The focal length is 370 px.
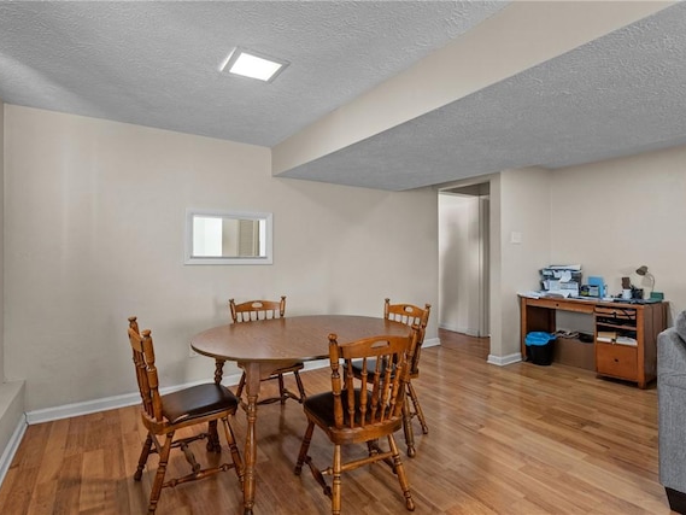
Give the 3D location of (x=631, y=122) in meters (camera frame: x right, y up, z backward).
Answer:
(1.75, 0.82, -2.32)

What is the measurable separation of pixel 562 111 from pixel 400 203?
2623 millimetres

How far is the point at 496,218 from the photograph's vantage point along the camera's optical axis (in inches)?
167

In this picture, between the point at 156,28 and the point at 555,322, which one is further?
the point at 555,322

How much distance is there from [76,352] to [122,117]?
6.10 feet

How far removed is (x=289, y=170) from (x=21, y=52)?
199 cm

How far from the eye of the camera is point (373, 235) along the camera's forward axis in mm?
4469

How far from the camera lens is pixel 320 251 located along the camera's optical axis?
13.3 ft

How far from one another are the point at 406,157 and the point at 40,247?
286 cm

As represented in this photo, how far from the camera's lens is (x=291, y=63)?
206 centimetres

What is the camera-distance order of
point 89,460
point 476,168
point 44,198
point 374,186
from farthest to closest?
1. point 374,186
2. point 476,168
3. point 44,198
4. point 89,460

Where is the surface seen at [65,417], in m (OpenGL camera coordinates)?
(-2.08, -1.20, -2.71)

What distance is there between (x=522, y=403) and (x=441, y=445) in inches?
42.1

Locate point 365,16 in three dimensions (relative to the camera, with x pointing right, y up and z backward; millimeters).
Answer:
(100, 1080, -1664)

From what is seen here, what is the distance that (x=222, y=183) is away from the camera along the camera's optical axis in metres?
3.42

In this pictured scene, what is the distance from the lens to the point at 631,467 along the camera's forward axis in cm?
213

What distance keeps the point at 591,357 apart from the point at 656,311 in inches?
28.7

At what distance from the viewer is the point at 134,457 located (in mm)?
2193

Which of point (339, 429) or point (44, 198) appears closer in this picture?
point (339, 429)

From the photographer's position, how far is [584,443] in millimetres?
2406

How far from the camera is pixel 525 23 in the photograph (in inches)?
62.9

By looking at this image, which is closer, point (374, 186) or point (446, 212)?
point (374, 186)

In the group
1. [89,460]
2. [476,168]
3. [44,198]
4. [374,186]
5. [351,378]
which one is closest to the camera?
[351,378]
